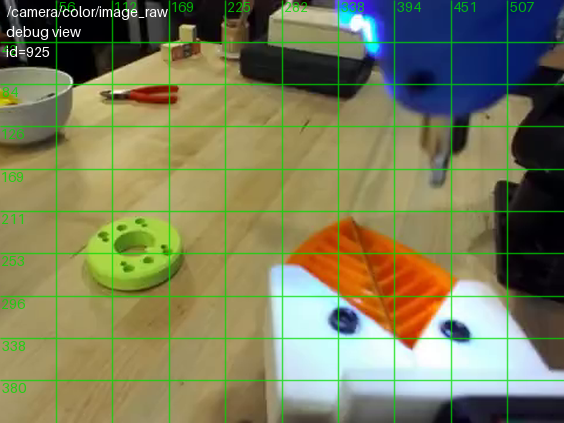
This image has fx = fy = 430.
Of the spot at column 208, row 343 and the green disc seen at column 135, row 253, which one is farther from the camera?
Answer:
The green disc seen at column 135, row 253
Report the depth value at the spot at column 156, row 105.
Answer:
716 mm
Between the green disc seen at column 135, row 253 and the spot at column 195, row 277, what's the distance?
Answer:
67 mm
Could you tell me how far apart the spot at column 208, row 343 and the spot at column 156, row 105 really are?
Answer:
500 mm
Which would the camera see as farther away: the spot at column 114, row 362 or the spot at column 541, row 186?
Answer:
The spot at column 541, row 186
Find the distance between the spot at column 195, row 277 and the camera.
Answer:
395 mm
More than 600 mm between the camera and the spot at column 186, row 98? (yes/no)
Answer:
Yes
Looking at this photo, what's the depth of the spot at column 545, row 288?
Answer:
416 mm
